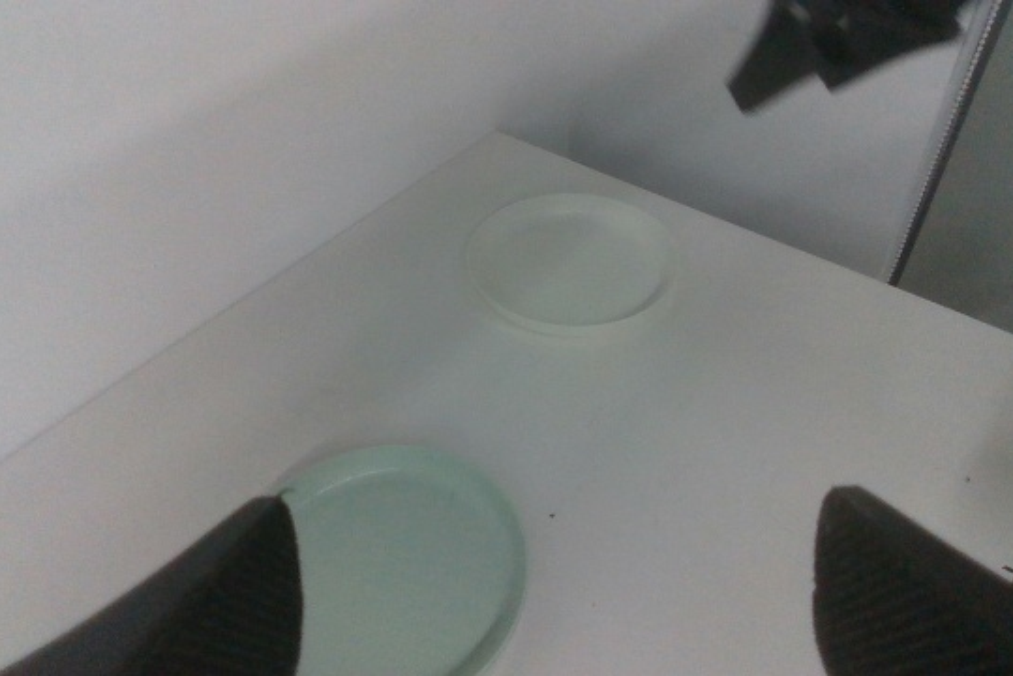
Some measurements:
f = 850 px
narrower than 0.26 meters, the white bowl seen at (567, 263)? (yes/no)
yes
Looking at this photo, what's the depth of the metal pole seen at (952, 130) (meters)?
Estimated at 0.798 meters.
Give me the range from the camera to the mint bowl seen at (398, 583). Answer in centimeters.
The depth is 56.8 centimeters.
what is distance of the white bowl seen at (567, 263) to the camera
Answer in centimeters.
Looks like 78.2 centimeters.
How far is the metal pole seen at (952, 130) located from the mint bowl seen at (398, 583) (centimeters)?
approx 64.3 centimeters
